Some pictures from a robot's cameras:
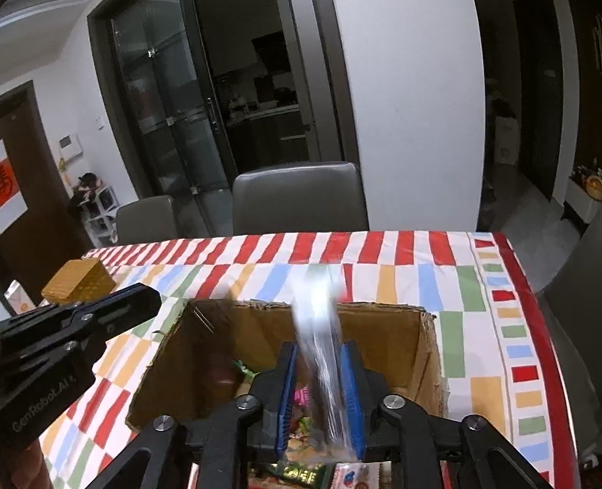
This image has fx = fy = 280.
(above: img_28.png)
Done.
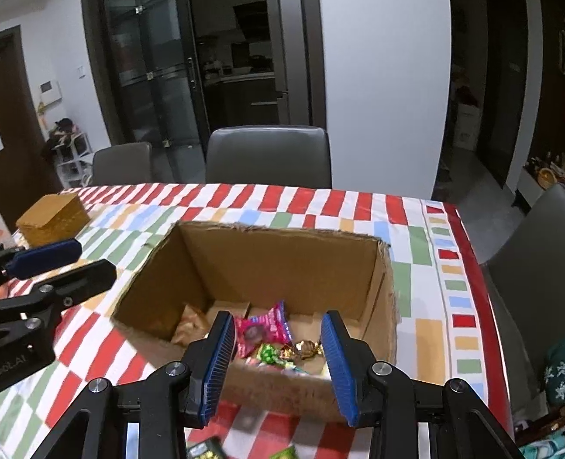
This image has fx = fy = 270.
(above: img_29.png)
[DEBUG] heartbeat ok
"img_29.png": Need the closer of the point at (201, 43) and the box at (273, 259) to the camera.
box at (273, 259)
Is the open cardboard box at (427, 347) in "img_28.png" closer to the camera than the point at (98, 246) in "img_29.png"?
yes
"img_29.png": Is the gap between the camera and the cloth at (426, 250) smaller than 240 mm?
no
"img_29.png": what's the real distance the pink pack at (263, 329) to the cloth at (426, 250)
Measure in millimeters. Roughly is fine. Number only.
325
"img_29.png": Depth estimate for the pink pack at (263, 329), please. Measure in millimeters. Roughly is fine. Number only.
313
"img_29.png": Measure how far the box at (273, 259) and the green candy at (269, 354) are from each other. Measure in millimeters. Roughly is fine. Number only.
116
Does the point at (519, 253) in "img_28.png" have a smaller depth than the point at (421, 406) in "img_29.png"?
no
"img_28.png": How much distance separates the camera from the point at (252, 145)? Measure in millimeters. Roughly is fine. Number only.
3443
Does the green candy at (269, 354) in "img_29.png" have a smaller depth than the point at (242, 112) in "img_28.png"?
yes
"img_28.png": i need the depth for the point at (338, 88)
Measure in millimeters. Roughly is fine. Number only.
1076
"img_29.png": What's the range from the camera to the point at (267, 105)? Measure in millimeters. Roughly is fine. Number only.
3161
